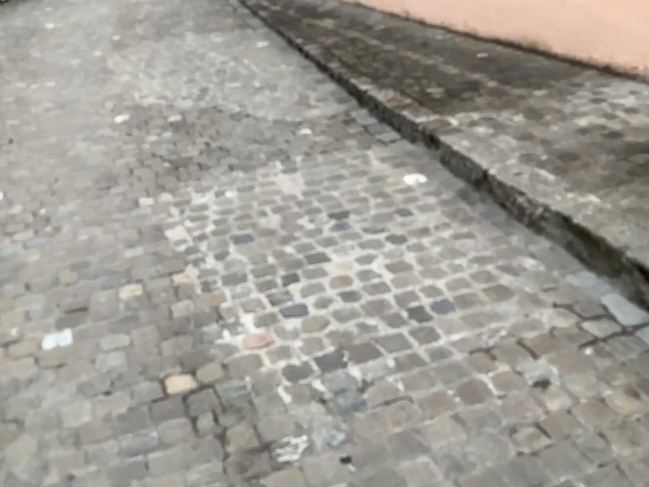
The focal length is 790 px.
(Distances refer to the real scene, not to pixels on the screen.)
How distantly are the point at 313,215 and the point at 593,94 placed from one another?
1701 mm

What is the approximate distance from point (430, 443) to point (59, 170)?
2.71 metres

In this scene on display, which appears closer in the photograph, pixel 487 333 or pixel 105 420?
pixel 105 420

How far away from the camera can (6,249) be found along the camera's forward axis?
10.5 feet

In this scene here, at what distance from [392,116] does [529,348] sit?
87.0 inches

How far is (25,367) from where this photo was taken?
2446 mm

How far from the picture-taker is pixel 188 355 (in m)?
2.45

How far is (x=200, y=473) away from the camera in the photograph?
6.54 feet

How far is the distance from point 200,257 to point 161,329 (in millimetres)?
496

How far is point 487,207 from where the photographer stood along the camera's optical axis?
3254 millimetres

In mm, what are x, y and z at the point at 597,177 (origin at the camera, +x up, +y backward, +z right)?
(252, -3074, 1038)

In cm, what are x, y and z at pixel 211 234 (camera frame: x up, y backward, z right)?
(4, -321, -46)

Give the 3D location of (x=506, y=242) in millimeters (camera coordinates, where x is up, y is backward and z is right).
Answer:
(6, -2969, 670)

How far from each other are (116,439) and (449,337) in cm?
102

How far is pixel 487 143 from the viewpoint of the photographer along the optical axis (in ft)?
11.6

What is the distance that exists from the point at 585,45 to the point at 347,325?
8.81ft

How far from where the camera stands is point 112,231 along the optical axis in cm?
330

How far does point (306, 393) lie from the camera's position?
2244 mm

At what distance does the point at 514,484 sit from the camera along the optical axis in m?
1.89
